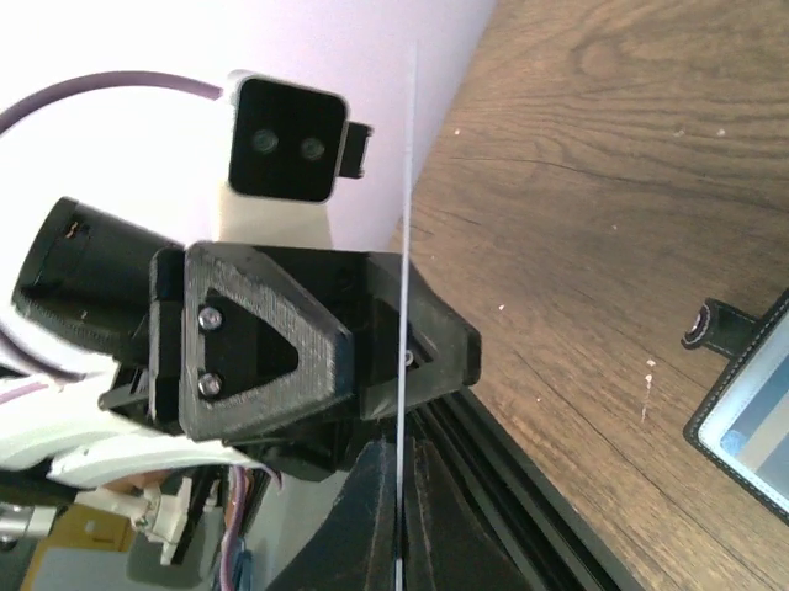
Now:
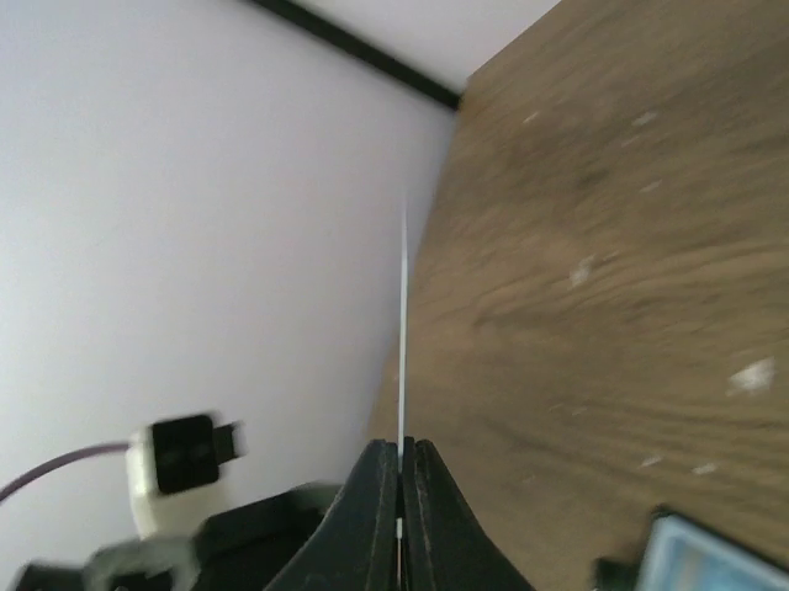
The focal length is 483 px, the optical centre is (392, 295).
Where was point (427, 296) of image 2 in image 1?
[514, 27]
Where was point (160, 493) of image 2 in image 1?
moved
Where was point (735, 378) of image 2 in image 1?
out of view
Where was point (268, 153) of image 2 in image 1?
out of view
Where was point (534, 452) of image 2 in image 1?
[633, 193]
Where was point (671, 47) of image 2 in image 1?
out of view
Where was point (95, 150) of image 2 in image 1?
out of view
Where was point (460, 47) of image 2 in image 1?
out of view
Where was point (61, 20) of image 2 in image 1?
out of view
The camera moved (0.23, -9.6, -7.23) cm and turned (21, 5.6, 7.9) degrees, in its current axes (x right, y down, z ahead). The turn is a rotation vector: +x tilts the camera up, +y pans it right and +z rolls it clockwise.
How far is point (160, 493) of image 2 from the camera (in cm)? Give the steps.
Same point in image 1: it moved, so can't triangulate
Depth by eye ≈ 26.3 cm
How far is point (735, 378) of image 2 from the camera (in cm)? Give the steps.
Same point in image 1: out of view, so can't triangulate
Depth by eye ≈ 26.9 cm
